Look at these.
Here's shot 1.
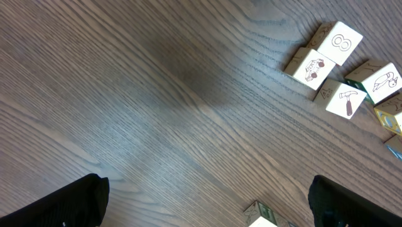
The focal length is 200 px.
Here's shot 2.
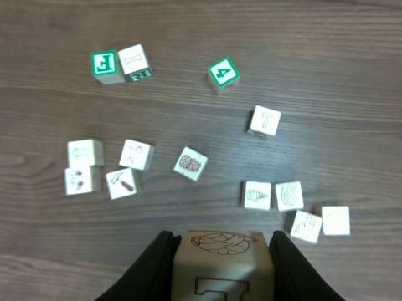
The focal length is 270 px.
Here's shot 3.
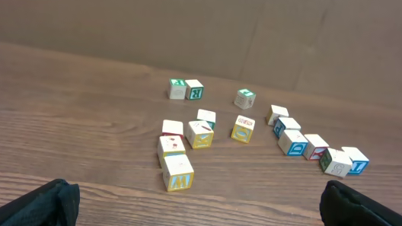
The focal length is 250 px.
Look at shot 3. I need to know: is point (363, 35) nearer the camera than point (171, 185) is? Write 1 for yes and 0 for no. 0
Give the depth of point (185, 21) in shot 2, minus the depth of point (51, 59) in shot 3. -168 mm
